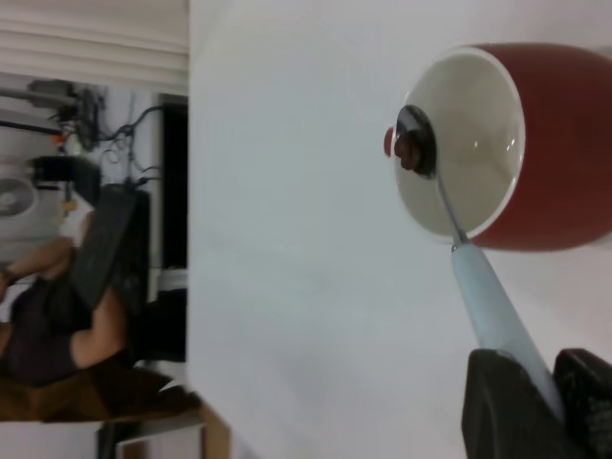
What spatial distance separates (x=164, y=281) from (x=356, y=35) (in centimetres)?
88.1

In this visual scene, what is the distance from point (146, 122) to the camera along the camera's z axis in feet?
3.893

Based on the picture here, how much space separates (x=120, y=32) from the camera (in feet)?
2.304

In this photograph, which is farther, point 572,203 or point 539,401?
point 572,203

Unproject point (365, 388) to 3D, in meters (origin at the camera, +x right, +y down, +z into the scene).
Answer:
(0.049, 0.116, 0.440)

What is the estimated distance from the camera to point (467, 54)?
226mm

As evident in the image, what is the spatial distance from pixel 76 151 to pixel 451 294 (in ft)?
5.852

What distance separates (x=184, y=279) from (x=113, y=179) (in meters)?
0.390

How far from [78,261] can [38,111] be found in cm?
72.7

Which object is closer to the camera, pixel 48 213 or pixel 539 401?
pixel 539 401

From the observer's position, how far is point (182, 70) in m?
0.768

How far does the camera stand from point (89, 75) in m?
0.723

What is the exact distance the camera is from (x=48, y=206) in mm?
2647

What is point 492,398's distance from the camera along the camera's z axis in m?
0.102

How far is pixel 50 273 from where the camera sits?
2.031 metres

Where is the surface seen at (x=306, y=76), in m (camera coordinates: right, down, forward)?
(0.005, -0.136, 0.496)

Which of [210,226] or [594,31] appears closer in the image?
[594,31]

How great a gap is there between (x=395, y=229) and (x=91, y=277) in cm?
102.9

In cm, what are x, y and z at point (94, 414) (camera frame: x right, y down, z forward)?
(-58.8, 51.1, 167.0)

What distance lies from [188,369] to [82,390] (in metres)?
1.035

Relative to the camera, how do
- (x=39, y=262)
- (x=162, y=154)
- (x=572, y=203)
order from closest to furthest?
(x=572, y=203) < (x=162, y=154) < (x=39, y=262)

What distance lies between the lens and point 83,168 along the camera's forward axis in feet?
5.902

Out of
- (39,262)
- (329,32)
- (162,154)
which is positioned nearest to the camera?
(329,32)
